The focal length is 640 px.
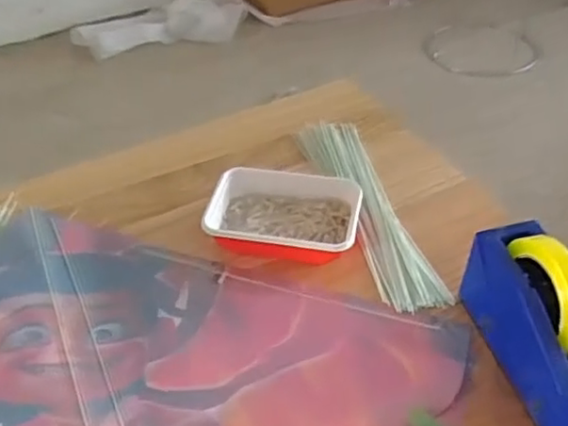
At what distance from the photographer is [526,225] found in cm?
59.3

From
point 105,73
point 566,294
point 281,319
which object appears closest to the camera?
point 566,294

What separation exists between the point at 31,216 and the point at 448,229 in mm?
500

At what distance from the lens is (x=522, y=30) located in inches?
86.30

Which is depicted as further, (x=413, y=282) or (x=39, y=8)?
(x=39, y=8)

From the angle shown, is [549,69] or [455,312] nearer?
[455,312]

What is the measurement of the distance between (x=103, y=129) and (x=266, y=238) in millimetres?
1492

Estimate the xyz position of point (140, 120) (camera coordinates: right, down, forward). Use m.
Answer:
(-0.469, -0.304, 2.088)

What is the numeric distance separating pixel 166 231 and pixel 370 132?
31.9 centimetres

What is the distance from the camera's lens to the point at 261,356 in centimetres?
61.1

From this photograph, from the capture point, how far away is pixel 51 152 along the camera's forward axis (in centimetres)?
202.4

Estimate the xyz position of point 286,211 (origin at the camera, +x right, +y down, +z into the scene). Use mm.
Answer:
(3, -2, 748)

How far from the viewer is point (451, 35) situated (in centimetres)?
219.6

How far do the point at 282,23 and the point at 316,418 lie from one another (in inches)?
72.92

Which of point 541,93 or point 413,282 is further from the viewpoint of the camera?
point 541,93

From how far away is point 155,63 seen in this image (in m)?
2.052

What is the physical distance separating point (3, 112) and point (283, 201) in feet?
4.951

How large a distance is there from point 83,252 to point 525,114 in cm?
170.2

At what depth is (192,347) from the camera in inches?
24.56

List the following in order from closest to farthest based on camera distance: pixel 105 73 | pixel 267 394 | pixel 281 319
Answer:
pixel 267 394, pixel 281 319, pixel 105 73

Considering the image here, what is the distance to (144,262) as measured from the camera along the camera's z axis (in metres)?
0.712

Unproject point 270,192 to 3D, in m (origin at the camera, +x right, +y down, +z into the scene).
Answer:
(-0.016, -0.024, 0.767)

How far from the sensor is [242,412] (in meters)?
0.567
